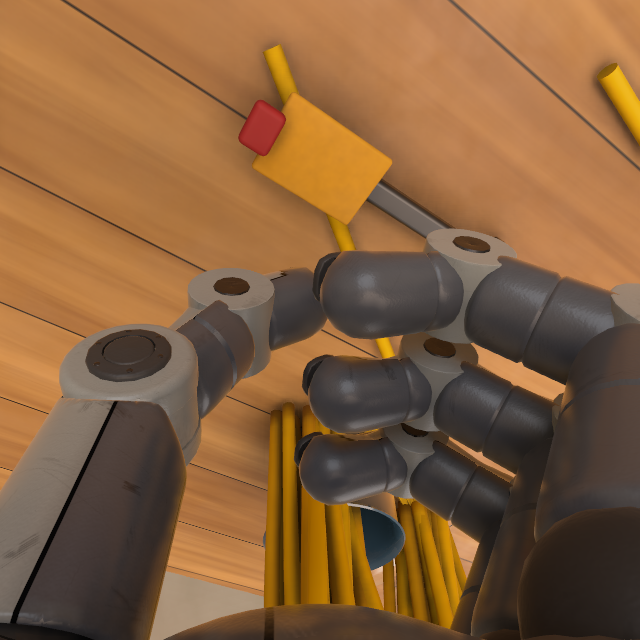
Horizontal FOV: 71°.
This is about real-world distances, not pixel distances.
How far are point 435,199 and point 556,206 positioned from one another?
7.6cm

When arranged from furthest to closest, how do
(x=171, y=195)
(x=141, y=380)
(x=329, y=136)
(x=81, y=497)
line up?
(x=171, y=195) → (x=329, y=136) → (x=141, y=380) → (x=81, y=497)

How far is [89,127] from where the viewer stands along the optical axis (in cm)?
24.8

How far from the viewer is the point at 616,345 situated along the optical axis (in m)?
0.078

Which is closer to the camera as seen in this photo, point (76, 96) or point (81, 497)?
point (81, 497)

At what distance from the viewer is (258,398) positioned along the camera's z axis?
0.375 meters

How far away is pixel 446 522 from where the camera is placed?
1.436 ft

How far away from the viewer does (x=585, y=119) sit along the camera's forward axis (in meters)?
0.248

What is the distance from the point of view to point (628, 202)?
277 millimetres

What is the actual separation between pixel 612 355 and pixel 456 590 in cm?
39.7

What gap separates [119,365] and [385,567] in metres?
0.407

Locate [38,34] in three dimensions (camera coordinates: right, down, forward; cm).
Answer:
(-13.9, -14.1, 22.2)

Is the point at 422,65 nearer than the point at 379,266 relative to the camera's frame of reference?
No

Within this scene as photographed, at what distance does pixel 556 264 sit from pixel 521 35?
0.468ft

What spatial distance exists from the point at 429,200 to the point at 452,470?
18.9 centimetres

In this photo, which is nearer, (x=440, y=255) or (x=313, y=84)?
(x=440, y=255)

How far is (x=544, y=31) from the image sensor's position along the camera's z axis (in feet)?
0.734

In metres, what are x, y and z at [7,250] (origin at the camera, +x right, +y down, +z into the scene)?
(-0.202, -0.045, 0.292)

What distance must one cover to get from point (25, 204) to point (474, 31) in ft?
0.886

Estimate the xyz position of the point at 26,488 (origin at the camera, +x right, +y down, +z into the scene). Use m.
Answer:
(-0.047, 0.027, 0.071)

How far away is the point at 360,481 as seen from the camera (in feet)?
0.419

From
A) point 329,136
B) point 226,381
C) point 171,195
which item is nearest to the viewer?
point 226,381

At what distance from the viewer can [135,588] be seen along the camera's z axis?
0.067 metres
